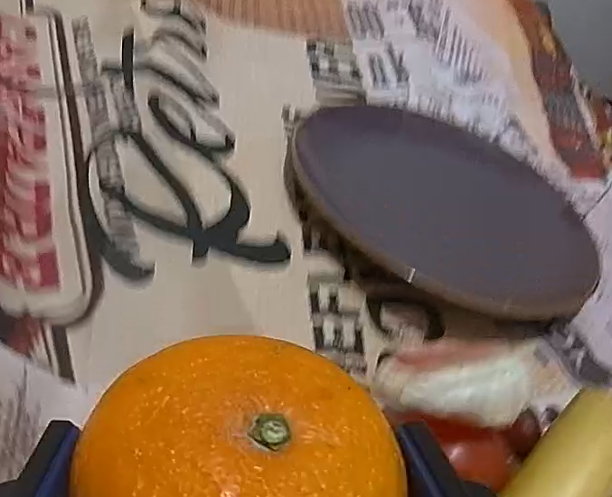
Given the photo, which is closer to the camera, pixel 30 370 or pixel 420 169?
pixel 30 370

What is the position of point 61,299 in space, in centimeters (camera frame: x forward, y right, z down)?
(22.0, -10.3, 2.1)

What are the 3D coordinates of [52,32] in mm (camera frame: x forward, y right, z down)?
(360, -182, -165)

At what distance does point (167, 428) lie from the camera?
8.6 cm

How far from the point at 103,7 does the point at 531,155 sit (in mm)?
347

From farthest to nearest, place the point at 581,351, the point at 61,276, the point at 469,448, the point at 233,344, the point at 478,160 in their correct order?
1. the point at 478,160
2. the point at 581,351
3. the point at 61,276
4. the point at 469,448
5. the point at 233,344

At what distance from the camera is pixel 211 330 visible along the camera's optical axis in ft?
0.737

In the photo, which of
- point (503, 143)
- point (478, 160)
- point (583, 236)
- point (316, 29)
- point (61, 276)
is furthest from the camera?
point (316, 29)

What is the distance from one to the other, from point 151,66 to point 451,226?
21.0cm

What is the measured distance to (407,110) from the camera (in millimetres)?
377

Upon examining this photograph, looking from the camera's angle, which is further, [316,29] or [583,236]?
[316,29]

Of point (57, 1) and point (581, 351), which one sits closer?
point (581, 351)

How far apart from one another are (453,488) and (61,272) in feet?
0.647

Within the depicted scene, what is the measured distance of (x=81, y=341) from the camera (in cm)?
20.9

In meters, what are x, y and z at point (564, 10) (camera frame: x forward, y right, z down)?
(1.537, 0.846, -0.767)

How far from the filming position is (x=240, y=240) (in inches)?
10.31

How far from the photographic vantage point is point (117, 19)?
14.90 inches

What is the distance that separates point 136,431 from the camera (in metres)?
0.086

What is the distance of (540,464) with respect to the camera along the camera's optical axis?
0.164 m

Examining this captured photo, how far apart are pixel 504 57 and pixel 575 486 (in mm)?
418

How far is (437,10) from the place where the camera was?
50.9 centimetres

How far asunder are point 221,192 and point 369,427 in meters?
0.206

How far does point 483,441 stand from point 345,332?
8.4 centimetres
